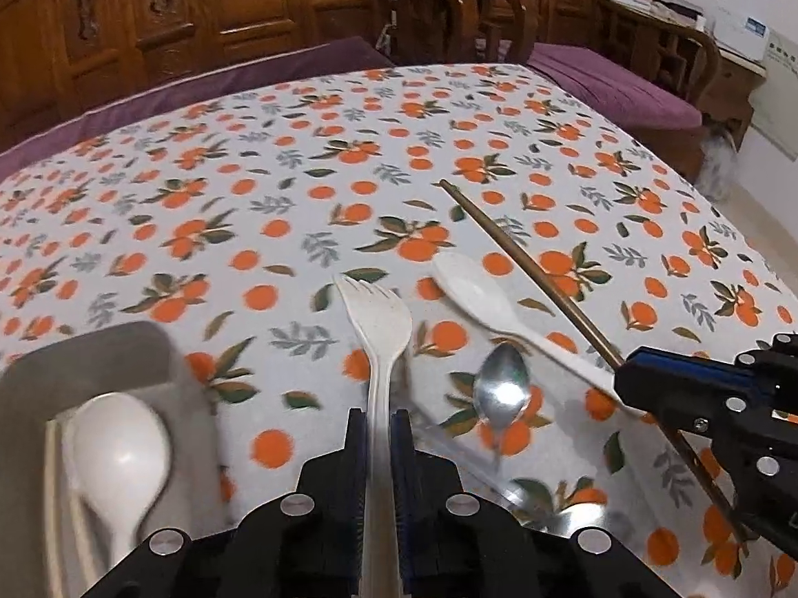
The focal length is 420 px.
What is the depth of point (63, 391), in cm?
19.3
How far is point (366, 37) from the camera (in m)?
1.004
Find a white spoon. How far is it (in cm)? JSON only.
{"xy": [113, 444], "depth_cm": 17.2}
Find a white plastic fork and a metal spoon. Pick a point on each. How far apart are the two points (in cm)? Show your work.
White plastic fork: at (381, 590), depth ≈ 11.4 cm
Metal spoon: at (504, 390), depth ≈ 20.1 cm
Gap in the image plane ≈ 7.9 cm
Depth gap = 20.1 − 11.4 = 8.7 cm
Distance = √(gap in the image plane² + depth gap²) = √(7.9² + 8.7²) = 11.8 cm
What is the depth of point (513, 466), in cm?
19.1
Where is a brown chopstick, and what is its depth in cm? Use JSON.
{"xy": [523, 260], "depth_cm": 28.1}
